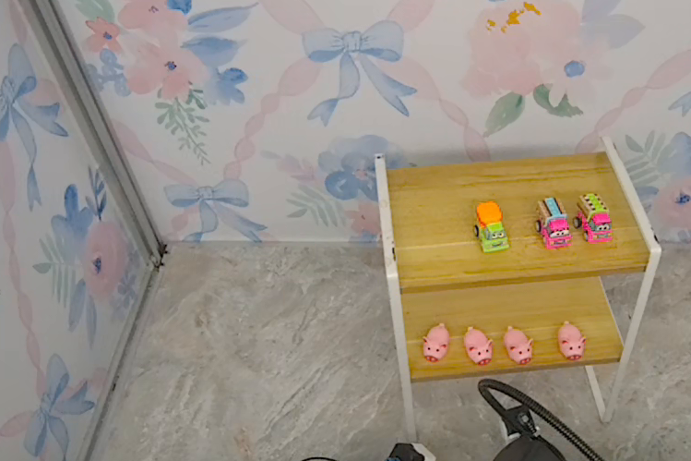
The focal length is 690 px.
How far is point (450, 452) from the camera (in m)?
0.981
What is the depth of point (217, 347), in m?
1.096
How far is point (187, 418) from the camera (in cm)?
101.3
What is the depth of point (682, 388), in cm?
104.5
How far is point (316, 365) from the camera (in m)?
1.071
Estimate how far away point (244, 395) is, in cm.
103.9
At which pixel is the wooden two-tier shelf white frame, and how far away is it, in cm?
(522, 263), 75.3 cm
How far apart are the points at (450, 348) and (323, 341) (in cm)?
29.9
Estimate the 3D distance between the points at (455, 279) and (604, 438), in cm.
39.9
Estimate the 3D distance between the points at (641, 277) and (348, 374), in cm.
49.3
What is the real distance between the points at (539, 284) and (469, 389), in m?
0.329
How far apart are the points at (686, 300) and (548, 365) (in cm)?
40.1
